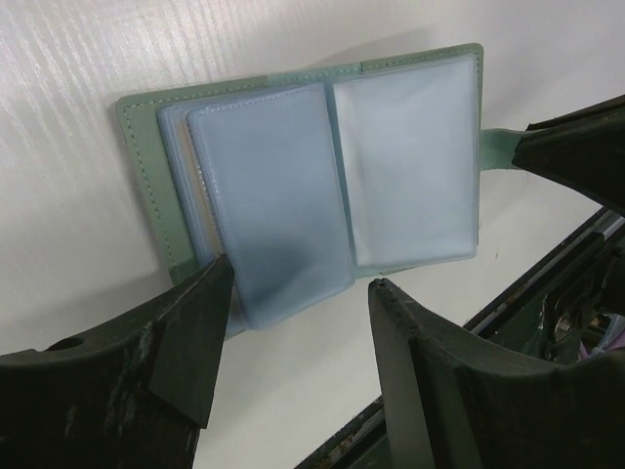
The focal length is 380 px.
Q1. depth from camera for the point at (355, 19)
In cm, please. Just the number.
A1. 17.2

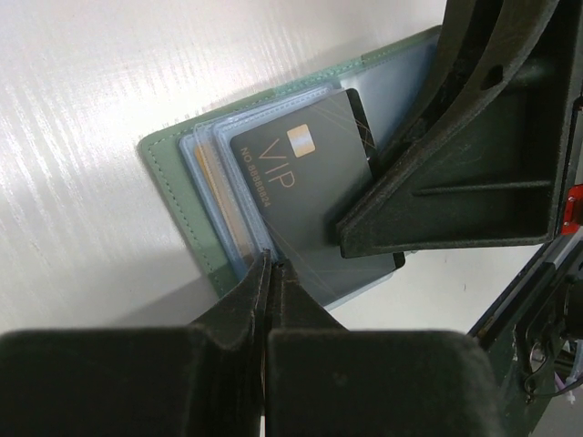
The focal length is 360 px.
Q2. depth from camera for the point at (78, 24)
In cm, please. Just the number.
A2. 11.9

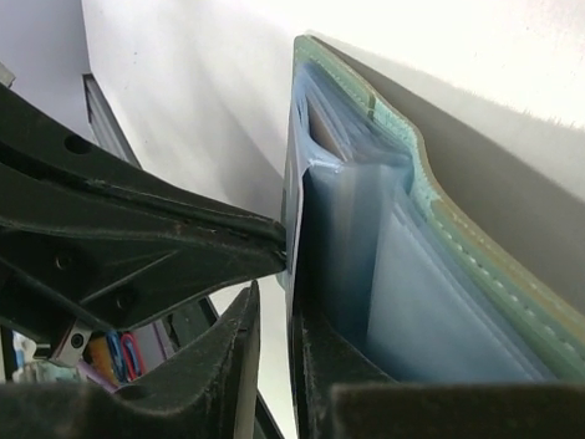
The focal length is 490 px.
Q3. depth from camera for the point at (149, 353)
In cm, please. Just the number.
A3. 64.8

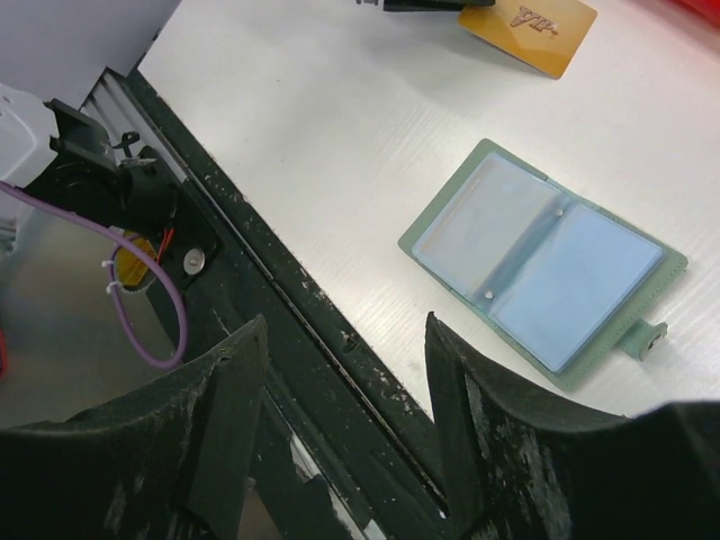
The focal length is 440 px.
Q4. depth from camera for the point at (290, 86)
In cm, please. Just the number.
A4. 44.2

